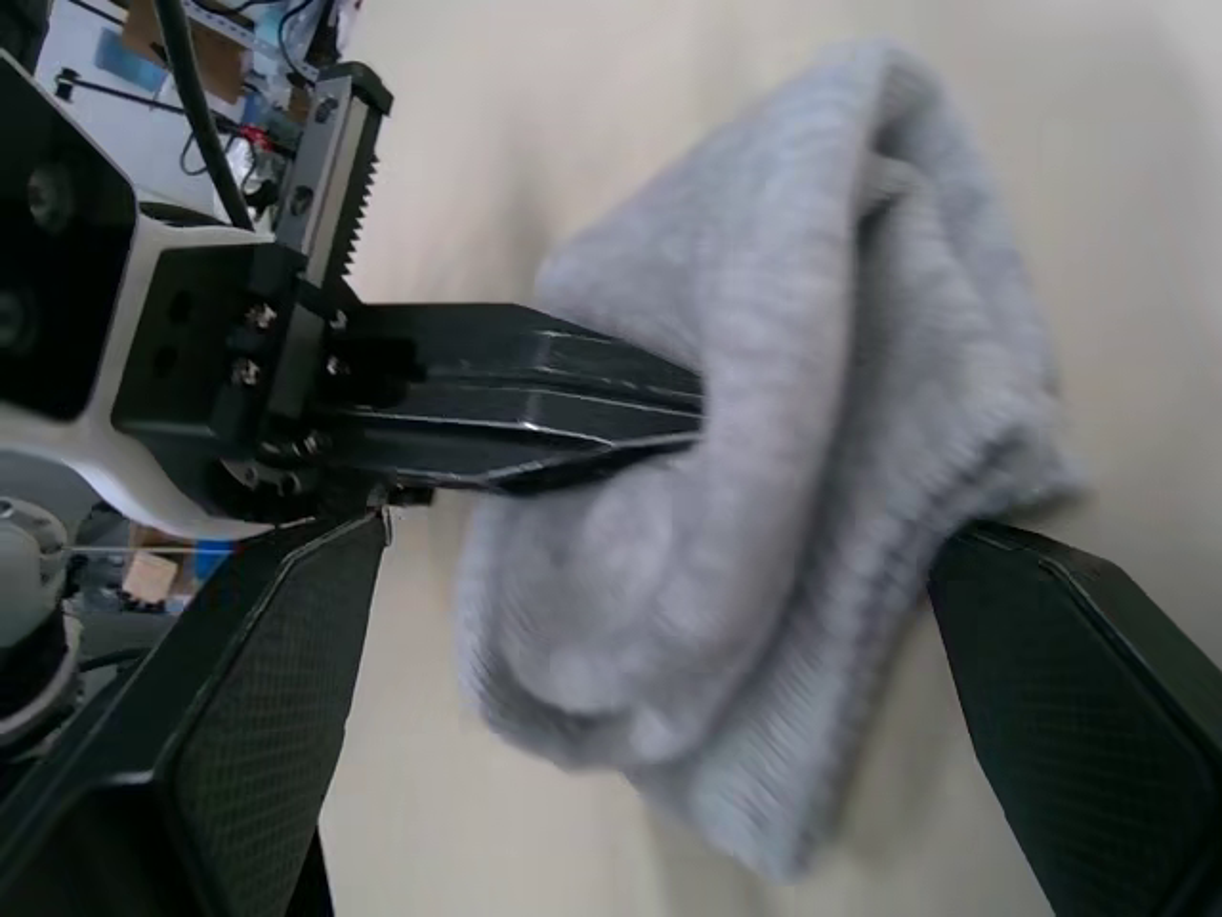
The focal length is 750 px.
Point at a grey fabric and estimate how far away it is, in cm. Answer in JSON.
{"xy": [680, 625], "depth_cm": 9.3}
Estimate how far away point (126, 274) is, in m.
0.12
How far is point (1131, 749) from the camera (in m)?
0.06
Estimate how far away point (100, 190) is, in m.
0.11
